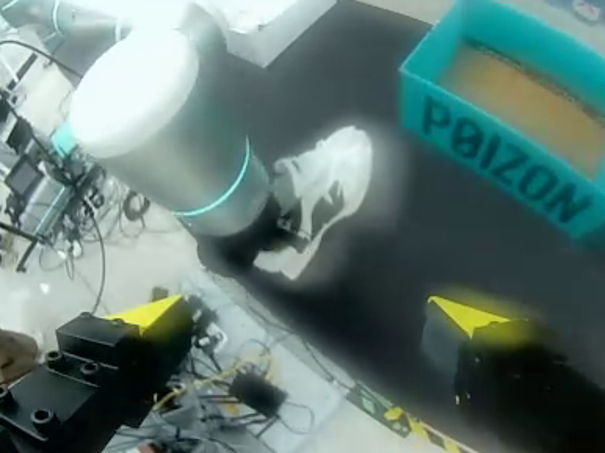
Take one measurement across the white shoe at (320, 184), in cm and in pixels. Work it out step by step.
True size ≈ 22.6 cm
Edge pixels: (302, 271), (330, 137)
Size in the image = √((330 - 302)² + (271 - 137)²) = 137 px
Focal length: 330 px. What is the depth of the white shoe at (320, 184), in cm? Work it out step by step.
Distance from the camera = focal length · true size / size in the image = 330 · 22.6 / 137 = 54.4 cm
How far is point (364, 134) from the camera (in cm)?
55.8
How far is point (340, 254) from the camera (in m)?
0.54
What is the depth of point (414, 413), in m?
0.40
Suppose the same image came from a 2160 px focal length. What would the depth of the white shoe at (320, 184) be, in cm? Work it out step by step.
Distance from the camera = focal length · true size / size in the image = 2160 · 22.6 / 137 = 356.3 cm
